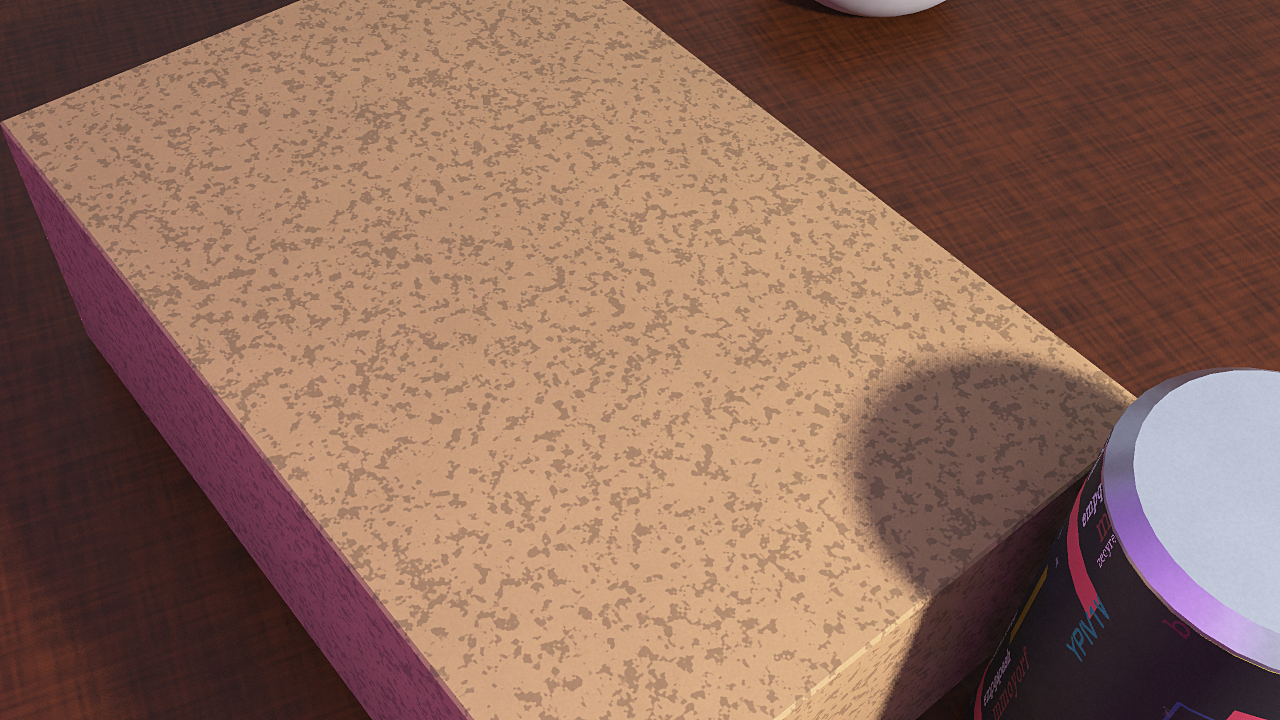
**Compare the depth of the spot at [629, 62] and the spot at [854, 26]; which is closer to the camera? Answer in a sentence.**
I'd say the spot at [629, 62].

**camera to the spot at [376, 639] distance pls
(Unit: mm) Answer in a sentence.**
The camera is 276 millimeters from the spot at [376, 639].

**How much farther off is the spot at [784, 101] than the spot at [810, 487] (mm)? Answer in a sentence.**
The spot at [784, 101] sits 208 millimeters further back.

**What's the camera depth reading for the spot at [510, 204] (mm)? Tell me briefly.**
Roughly 328 millimeters from the viewpoint.

